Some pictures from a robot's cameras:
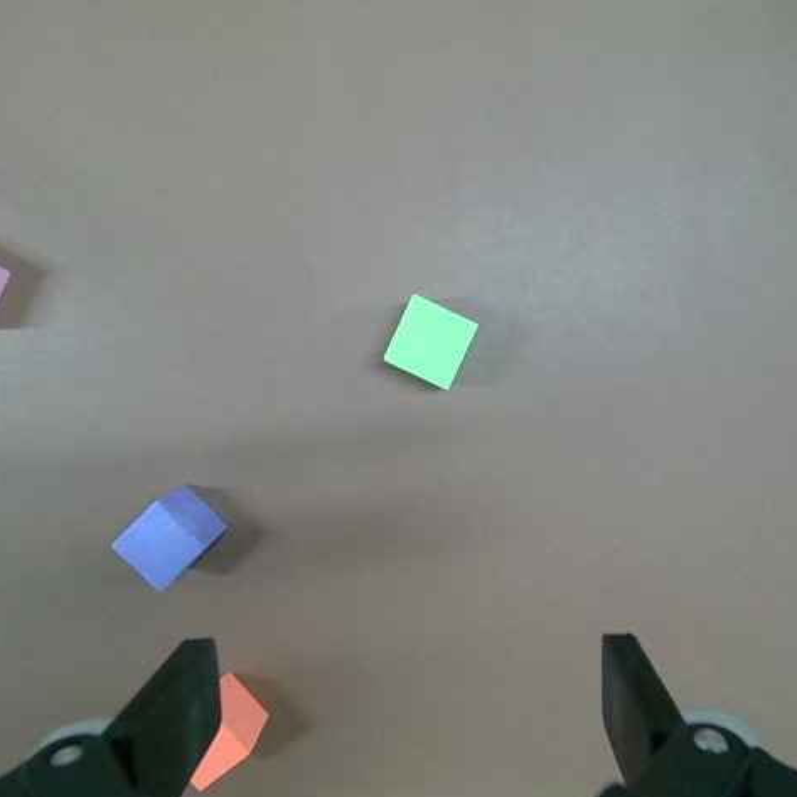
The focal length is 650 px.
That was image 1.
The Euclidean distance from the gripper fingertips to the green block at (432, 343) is 39.3 cm.
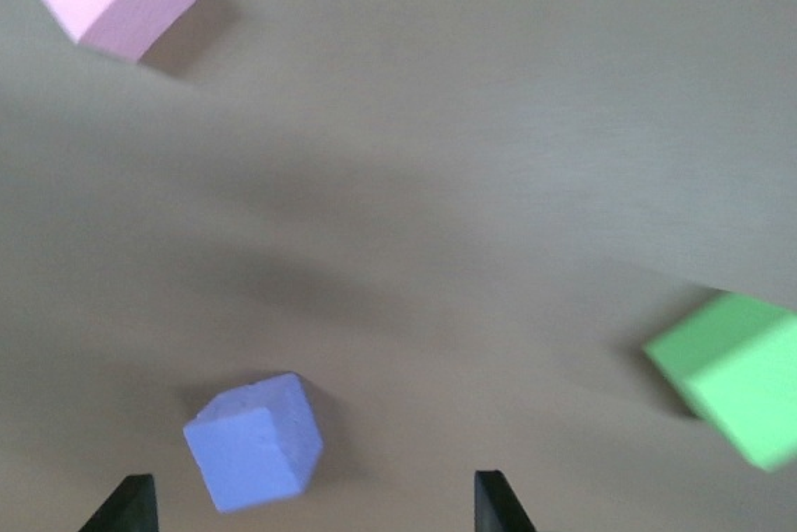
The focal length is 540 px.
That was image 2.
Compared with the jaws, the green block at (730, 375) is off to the right.
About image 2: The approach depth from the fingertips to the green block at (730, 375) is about 10.6 cm.
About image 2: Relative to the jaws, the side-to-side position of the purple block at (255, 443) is 4.6 cm to the left.
